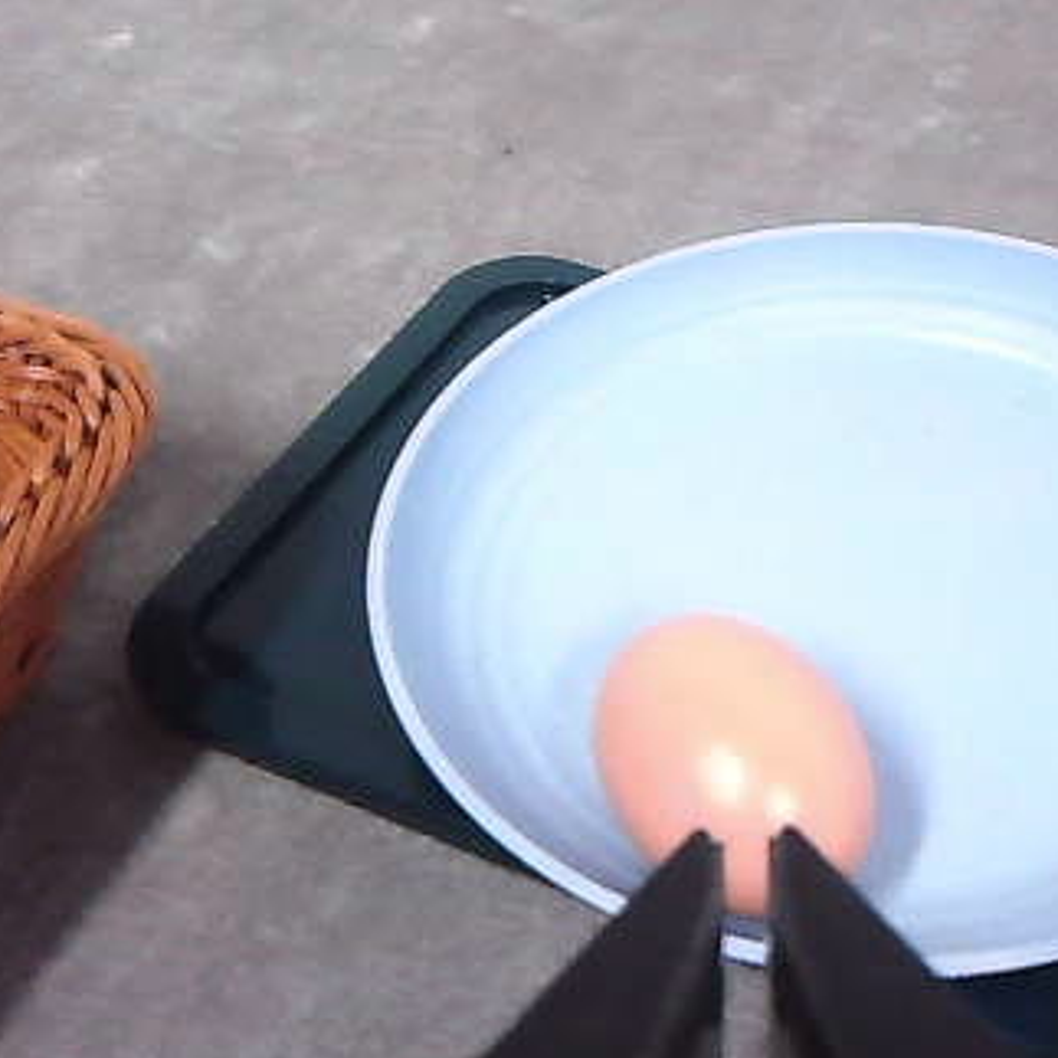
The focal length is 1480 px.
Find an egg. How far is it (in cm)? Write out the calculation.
Position in the image: (728, 735)
Opposite edges: (617, 811), (845, 705)
Size in pixels = √((845 − 617)² + (811 − 705)²) = 251 px
Physical size ≈ 4.2 cm
Depth = focal length × physical size / size in pixels = 1480 × 4.2 / 251 = 24.8 cm
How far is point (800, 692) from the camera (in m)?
0.250
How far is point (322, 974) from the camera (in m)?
0.261
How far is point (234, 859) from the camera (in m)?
0.278
